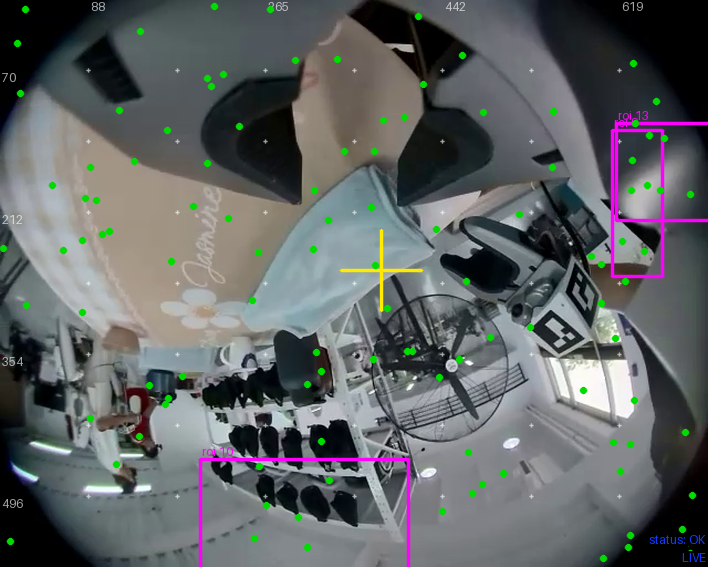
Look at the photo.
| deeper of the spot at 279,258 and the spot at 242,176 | the spot at 279,258 |
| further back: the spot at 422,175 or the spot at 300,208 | the spot at 300,208 |
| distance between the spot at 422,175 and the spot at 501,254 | 152 millimeters |
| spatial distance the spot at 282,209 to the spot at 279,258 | 74 millimeters |
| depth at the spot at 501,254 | 144 millimeters |
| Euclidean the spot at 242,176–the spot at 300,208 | 129 millimeters |
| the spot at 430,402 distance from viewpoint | 4469 millimeters |
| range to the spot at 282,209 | 165 millimeters |
